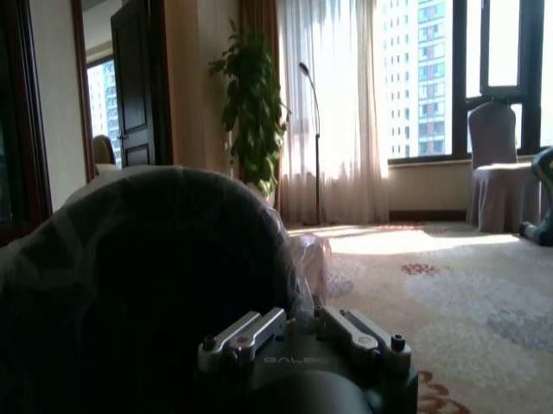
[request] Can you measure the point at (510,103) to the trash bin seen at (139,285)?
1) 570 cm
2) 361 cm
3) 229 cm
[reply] 2
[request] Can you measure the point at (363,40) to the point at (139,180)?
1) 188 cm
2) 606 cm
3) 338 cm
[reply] 3
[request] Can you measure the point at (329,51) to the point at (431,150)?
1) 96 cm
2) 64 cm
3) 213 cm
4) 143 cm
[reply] 4
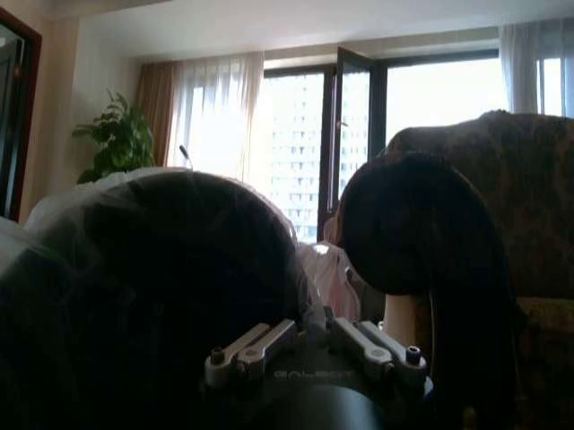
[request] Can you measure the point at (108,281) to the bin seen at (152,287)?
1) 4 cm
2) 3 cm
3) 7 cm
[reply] 2
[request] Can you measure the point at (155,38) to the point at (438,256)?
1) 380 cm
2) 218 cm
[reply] 1
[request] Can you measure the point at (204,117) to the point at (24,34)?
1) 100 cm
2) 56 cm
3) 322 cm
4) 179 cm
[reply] 4
